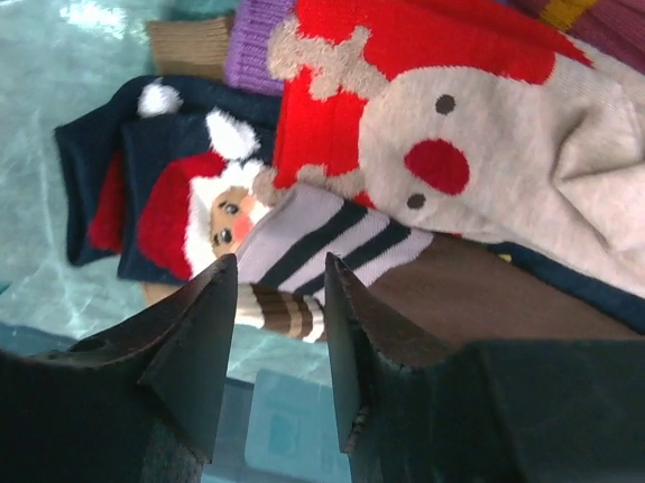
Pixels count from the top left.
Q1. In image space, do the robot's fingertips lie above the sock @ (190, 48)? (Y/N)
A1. N.

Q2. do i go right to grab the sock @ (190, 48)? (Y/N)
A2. N

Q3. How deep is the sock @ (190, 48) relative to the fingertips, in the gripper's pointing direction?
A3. 6.4 centimeters forward.

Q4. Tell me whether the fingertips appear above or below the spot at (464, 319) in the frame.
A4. Above.

